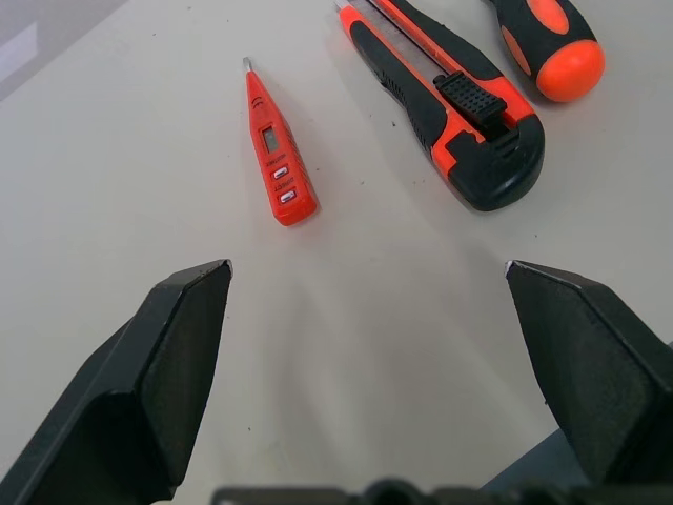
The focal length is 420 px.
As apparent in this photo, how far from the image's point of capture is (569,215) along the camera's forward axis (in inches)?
4.97

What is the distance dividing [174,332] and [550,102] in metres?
0.143

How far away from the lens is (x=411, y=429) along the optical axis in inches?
4.58

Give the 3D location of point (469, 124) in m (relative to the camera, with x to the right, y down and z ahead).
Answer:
(0.047, -0.045, 0.143)

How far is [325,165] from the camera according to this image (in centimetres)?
16.2

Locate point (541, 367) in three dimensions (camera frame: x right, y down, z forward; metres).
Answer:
(0.043, 0.024, 0.086)

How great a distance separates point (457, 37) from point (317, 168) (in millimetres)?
74

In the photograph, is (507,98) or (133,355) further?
(507,98)

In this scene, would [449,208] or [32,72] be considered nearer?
[449,208]

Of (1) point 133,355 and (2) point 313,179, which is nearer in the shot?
(1) point 133,355

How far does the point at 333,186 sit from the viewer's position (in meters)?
0.157

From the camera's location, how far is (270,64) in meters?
0.197

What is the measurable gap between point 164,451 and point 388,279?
8.8 cm

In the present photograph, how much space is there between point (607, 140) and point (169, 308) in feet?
0.456

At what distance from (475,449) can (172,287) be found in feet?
0.286

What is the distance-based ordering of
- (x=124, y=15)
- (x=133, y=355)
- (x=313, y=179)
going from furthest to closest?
(x=124, y=15)
(x=313, y=179)
(x=133, y=355)

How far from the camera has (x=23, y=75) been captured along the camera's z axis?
0.282 m

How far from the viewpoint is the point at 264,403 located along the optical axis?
13.2cm

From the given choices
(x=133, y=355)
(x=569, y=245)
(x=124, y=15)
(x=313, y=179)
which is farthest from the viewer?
(x=124, y=15)

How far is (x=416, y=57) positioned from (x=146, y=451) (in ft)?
0.533

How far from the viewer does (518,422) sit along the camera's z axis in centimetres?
10.8

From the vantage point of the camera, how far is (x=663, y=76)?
5.28 inches

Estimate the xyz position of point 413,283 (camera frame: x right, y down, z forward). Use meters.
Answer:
(0.025, 0.009, 0.133)
